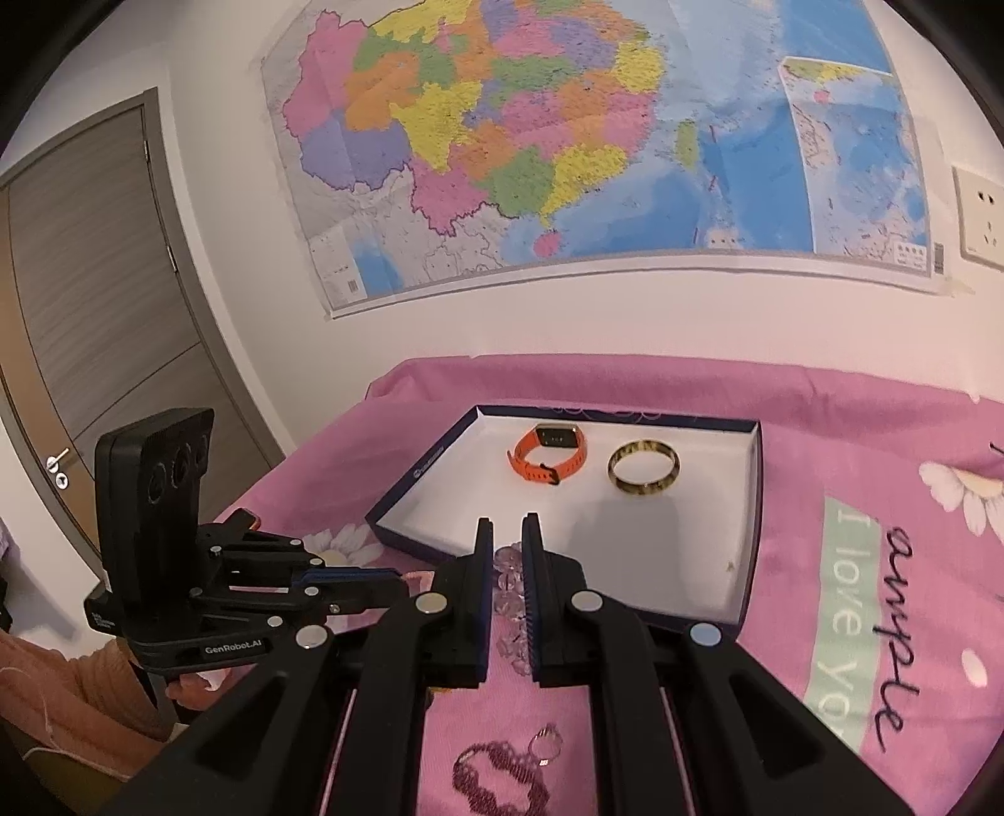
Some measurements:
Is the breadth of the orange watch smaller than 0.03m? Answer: no
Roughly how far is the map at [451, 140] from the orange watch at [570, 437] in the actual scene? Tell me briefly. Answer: The 3D distance between the map at [451, 140] and the orange watch at [570, 437] comes to 0.372m.
